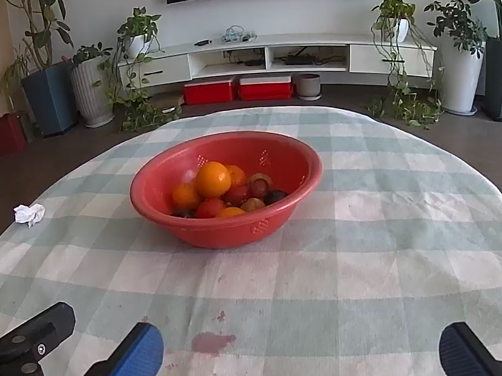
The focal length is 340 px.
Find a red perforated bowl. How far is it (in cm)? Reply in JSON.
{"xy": [288, 161], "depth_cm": 38.1}
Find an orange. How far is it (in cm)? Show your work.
Location: (211, 181)
Opposite edges: (199, 193), (225, 167)
Size in the image = √((225 − 199)² + (193 − 167)²) = 37 px
True size ≈ 3.9 cm
Distance = focal length × true size / size in the image = 340 × 3.9 / 37 = 35.8 cm
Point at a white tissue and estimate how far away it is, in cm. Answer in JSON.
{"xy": [34, 213], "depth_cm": 35.7}
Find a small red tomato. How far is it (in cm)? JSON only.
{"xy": [208, 208], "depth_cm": 32.6}
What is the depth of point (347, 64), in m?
1.845
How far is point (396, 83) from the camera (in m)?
1.847
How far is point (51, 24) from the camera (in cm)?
165.6
